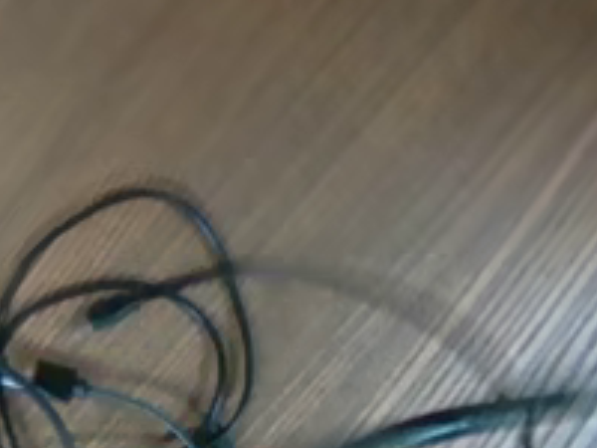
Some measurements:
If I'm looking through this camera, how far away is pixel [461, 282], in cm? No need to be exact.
43 cm
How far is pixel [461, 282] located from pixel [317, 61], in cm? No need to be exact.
11 cm
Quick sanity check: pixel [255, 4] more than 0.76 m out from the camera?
No
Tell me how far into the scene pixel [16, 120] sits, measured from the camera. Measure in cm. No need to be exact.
39 cm
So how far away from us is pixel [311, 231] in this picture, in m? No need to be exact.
0.42 m
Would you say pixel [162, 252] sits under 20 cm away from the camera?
No
